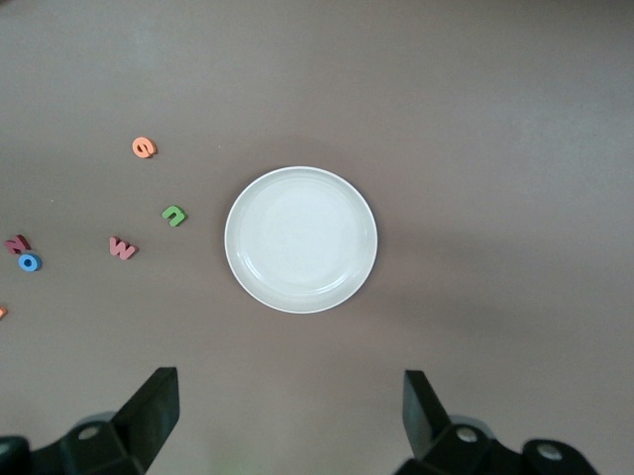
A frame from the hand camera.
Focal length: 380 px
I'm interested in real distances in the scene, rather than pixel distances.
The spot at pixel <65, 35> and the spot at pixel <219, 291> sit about 14.6 in from each other.
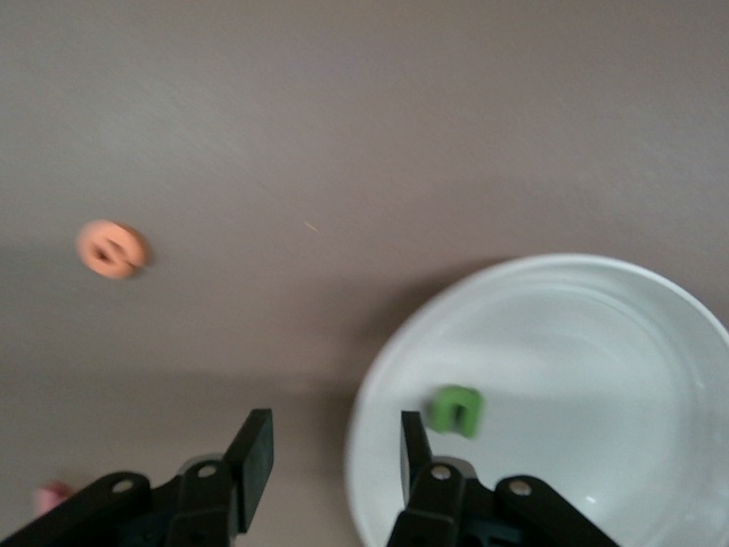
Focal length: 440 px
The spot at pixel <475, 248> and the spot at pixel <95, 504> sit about 7.0 in from each other.
